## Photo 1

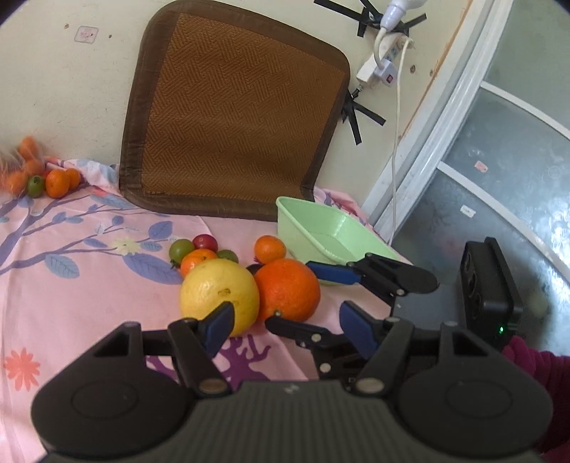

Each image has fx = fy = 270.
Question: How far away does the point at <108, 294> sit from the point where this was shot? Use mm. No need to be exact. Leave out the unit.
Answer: 183

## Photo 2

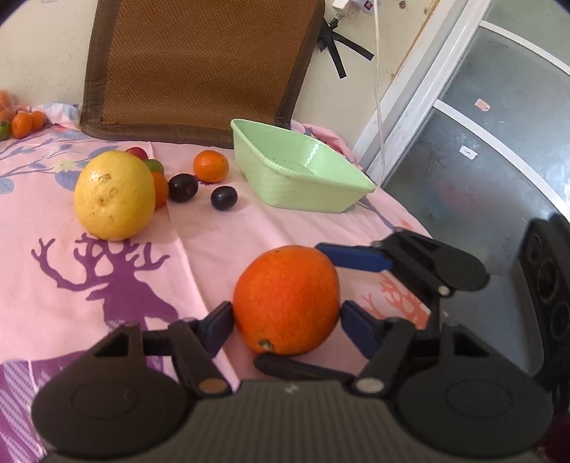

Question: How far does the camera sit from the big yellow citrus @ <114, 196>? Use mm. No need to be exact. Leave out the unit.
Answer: 138

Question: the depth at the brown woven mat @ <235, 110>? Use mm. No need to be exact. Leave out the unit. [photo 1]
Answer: 379

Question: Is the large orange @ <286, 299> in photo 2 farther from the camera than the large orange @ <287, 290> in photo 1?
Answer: no

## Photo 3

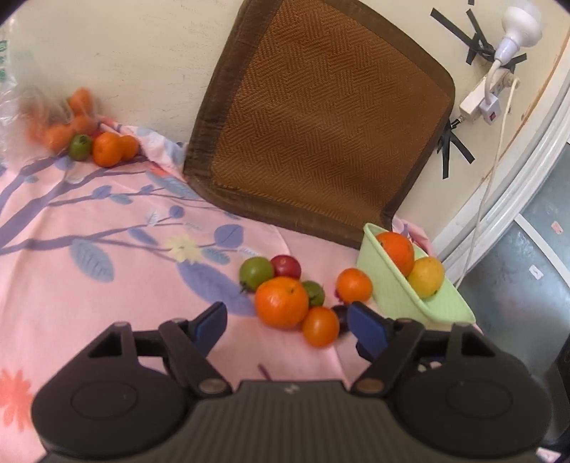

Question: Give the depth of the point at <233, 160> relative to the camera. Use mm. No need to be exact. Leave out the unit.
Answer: 341

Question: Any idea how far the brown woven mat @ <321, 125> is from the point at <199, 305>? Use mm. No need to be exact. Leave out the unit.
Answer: 284

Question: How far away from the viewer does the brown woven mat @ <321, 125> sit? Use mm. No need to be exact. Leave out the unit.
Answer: 338

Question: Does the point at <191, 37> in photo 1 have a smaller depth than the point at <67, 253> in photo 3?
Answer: no

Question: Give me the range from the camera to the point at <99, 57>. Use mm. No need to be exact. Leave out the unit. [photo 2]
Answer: 238

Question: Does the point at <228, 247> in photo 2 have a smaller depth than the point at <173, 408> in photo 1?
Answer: no

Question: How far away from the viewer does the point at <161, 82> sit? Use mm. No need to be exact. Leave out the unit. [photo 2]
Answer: 325

